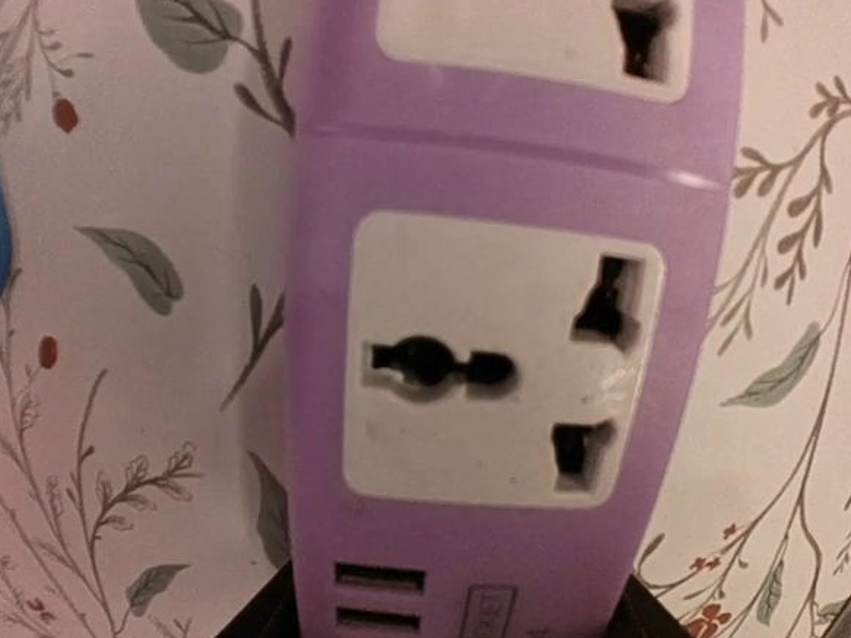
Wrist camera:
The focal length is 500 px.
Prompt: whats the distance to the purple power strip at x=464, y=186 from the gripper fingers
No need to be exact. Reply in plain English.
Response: 80mm.

